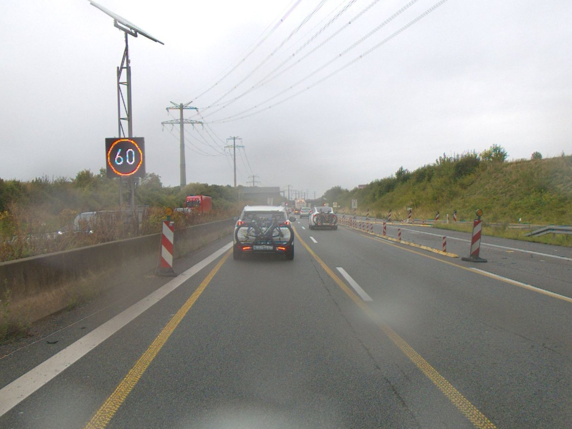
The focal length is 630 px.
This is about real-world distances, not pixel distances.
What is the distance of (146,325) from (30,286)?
62.4 inches

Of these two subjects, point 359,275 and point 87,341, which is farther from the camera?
point 359,275

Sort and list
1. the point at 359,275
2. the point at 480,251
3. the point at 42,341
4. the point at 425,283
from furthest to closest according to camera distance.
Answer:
1. the point at 480,251
2. the point at 359,275
3. the point at 425,283
4. the point at 42,341

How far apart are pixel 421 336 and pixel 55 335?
14.4 feet

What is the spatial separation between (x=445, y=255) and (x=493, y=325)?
43.8 feet

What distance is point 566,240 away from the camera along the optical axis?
2767 cm

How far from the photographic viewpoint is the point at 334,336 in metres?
7.72

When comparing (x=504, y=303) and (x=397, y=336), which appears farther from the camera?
(x=504, y=303)

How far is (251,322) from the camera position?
8.57m

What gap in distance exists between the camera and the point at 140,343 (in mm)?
7204

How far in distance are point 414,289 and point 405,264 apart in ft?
18.1

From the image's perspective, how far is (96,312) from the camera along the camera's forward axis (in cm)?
921

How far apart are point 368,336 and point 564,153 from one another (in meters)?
63.6

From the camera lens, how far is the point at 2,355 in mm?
6568

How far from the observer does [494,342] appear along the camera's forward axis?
7457 millimetres

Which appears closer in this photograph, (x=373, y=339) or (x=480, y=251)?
(x=373, y=339)

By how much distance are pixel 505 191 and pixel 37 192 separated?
5363 cm

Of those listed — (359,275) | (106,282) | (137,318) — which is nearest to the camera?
(137,318)

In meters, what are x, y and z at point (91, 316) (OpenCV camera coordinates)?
(-2.75, 1.37, 8.95)

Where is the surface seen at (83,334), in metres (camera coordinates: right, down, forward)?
(-2.44, 1.38, 7.64)

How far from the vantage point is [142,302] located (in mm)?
10307

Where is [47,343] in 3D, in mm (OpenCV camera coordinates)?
(-2670, 1374, 7094)

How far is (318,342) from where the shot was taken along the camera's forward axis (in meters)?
7.29
